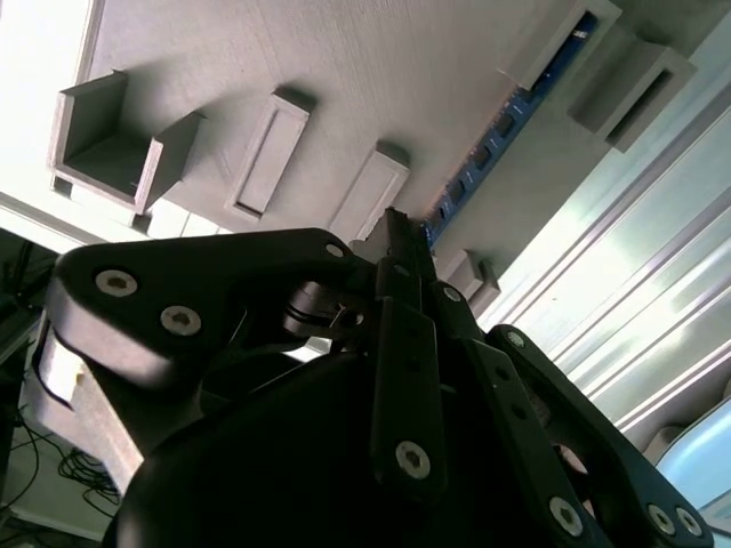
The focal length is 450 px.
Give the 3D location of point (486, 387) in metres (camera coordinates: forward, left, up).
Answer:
(0.087, -0.024, -0.022)

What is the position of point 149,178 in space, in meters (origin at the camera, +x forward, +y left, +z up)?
(0.168, 0.080, 0.035)

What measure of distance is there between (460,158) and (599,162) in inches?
2.40

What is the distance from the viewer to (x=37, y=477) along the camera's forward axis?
161.5cm

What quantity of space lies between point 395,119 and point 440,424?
0.147m

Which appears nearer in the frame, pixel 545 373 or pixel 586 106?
pixel 545 373

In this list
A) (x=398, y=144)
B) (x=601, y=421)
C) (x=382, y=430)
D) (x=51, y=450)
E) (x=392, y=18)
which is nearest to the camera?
(x=382, y=430)

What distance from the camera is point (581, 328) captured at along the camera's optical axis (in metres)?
0.255

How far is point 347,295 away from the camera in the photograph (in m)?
0.110

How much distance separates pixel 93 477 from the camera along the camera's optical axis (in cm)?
158.2

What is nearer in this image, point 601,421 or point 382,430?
point 382,430

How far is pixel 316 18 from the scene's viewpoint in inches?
6.72

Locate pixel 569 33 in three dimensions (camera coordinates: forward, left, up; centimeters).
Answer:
(15.1, -6.9, 8.0)

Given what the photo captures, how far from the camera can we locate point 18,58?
0.189m

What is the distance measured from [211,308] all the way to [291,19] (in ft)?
0.451

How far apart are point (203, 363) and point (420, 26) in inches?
6.04

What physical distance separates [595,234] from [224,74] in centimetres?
18.8

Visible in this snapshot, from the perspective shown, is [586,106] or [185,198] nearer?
[586,106]

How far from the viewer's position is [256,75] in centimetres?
18.3

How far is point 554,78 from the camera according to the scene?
155mm

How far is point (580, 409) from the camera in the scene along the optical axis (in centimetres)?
10.1

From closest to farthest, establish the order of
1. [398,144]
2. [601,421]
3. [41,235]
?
[601,421], [398,144], [41,235]

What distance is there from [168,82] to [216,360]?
0.155m
